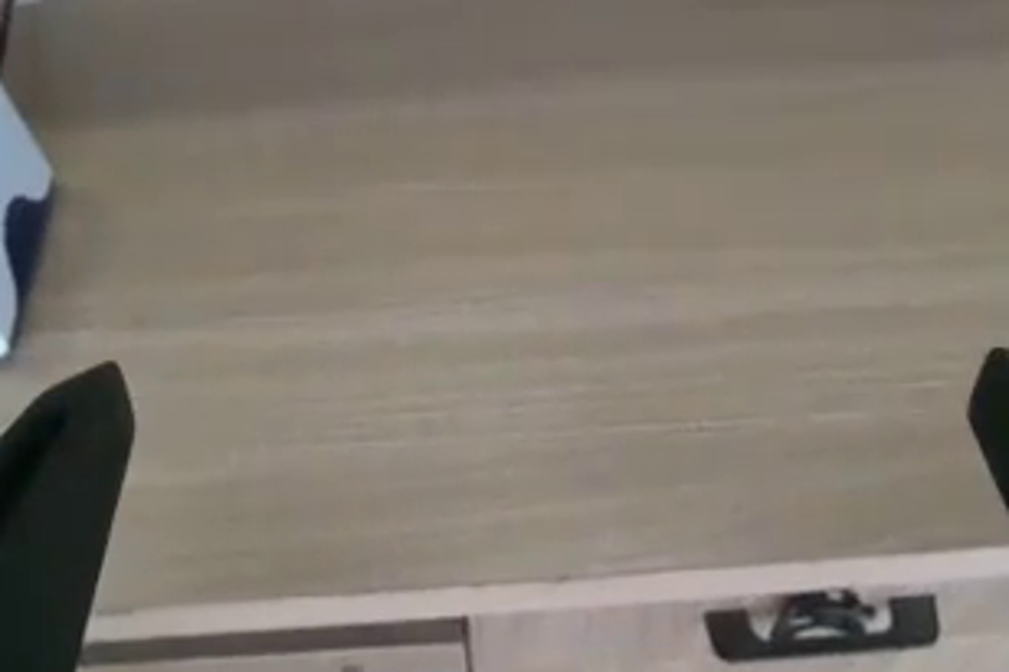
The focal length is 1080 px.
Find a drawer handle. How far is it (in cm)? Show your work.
Location: (827, 627)
Endpoints: (709, 634), (934, 613)
Size in the image = √((934 - 709)² + (634 - 613)²) = 226 px
Physical size ≈ 10.6 cm
Depth = focal length · physical size / size in the image = 1080 · 10.6 / 226 = 50.7 cm
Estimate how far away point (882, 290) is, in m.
0.491
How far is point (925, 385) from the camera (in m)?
0.466
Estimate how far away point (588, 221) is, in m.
0.514
